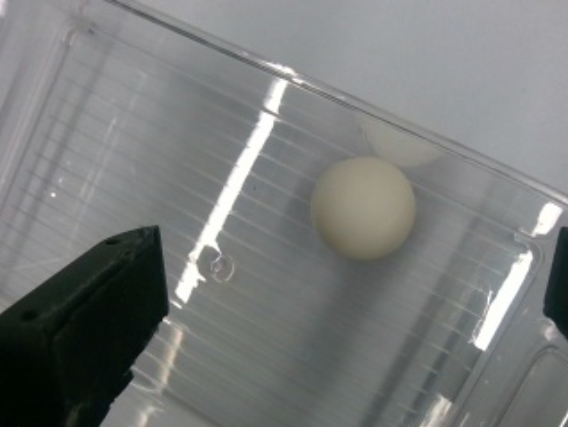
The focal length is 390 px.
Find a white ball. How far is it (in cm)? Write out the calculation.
Pixel: (361, 200)
Edges: (311, 209), (415, 209)
Apparent span = 415 - 311 = 104 px
Actual span ≈ 3.9 cm
Distance = focal length * actual span / apparent span = 390 * 3.9 / 104 = 14.6 cm
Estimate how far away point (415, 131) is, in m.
0.175
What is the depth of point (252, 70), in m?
0.186
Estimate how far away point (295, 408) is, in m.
0.188
